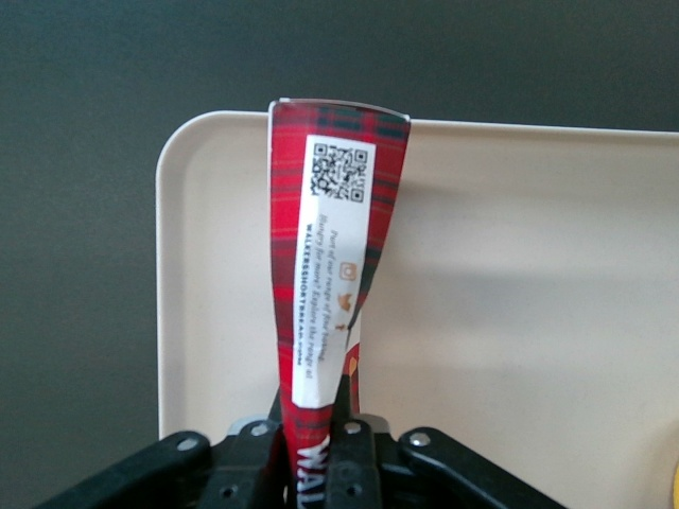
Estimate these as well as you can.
[INFO] the red cookie box range from camera: 10.8 cm.
[INFO] range to the spot at x=447, y=274: 23.0 cm.
[INFO] camera range to the spot at x=177, y=271: 21.3 cm.
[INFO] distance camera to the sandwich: No sandwich in this image.
